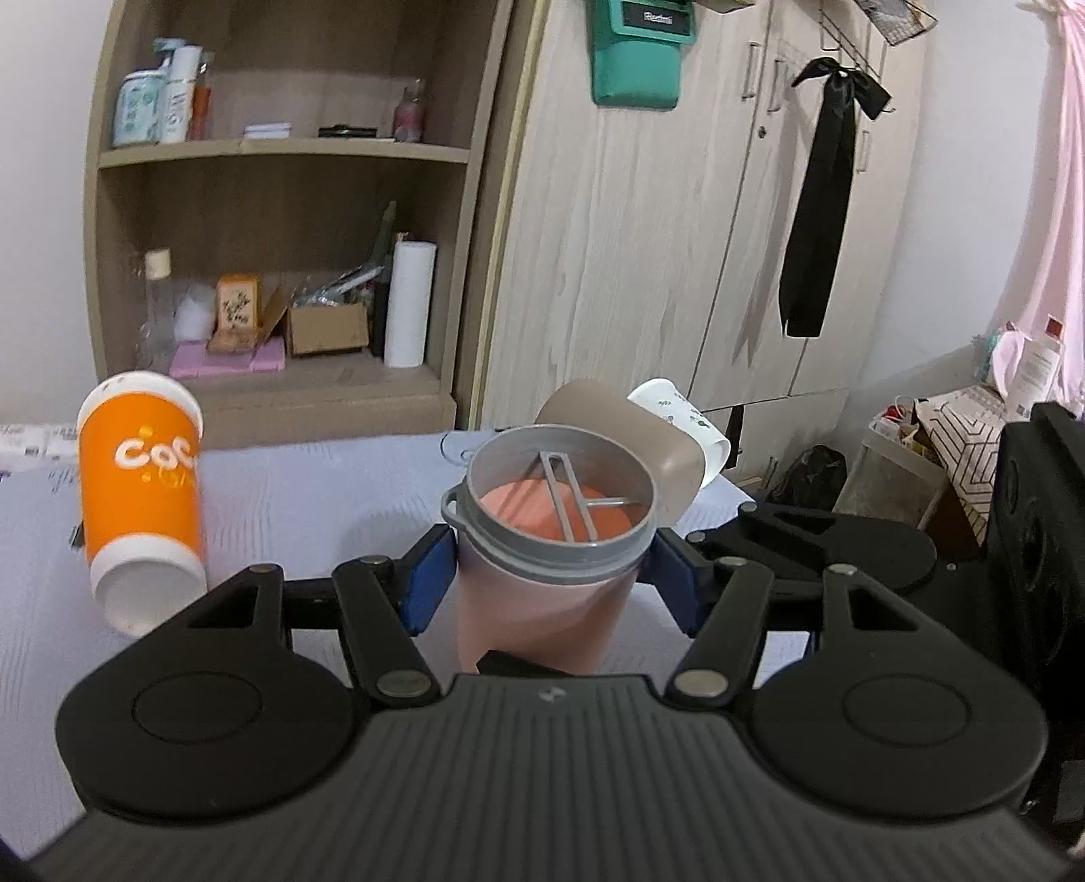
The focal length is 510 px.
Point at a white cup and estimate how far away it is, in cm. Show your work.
Location: (668, 396)
Opposite edges: (647, 382), (720, 470)
Span in the image = √((720 - 647)² + (470 - 382)²) = 114 px
True span ≈ 9.4 cm
Depth = focal length · true span / span in the image = 510 · 9.4 / 114 = 42.1 cm
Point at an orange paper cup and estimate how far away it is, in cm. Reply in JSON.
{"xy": [141, 424], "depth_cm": 20.1}
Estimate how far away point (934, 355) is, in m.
1.039
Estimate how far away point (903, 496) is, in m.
0.856
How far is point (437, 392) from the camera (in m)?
0.673
